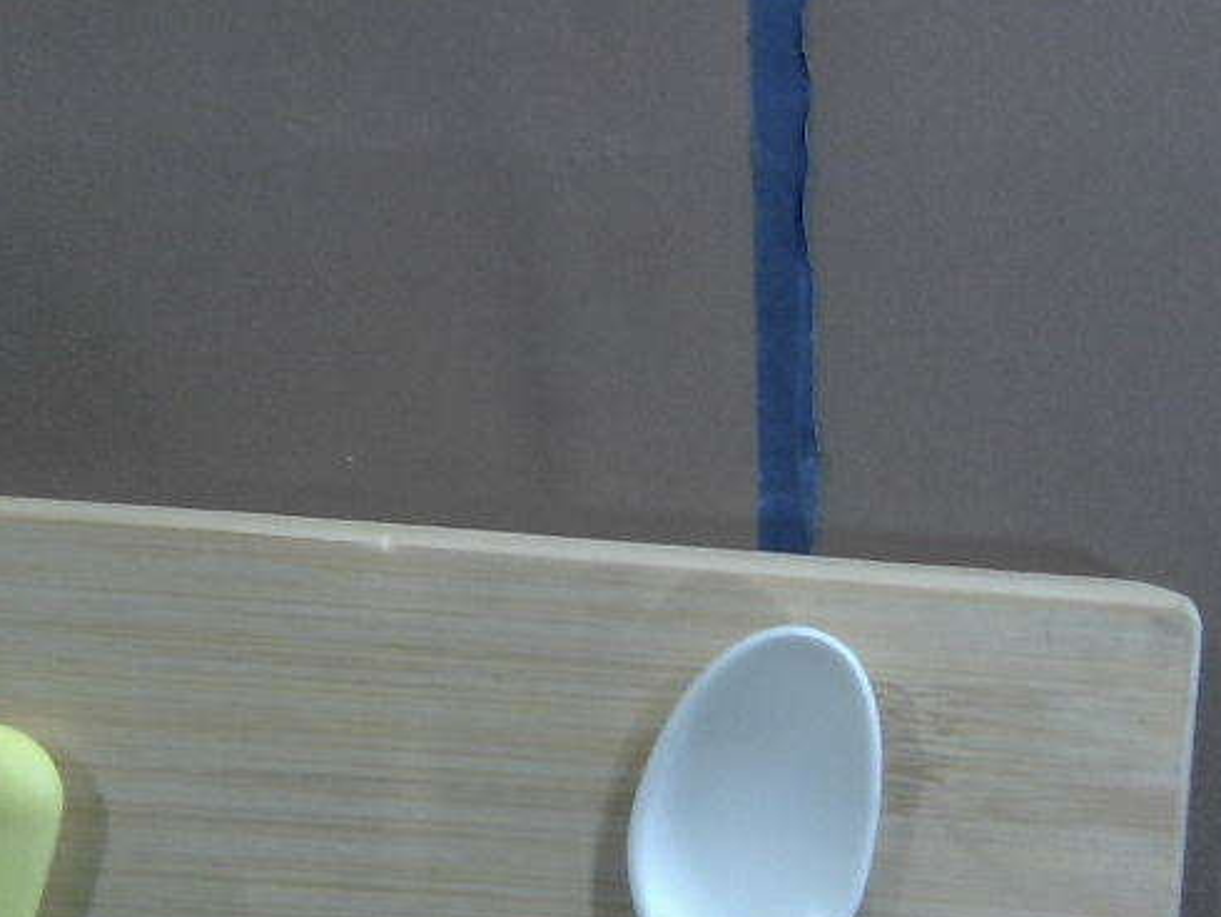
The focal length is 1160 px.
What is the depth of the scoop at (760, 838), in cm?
16.0
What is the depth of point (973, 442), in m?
0.183
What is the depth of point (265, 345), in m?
0.181
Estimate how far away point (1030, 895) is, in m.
0.166
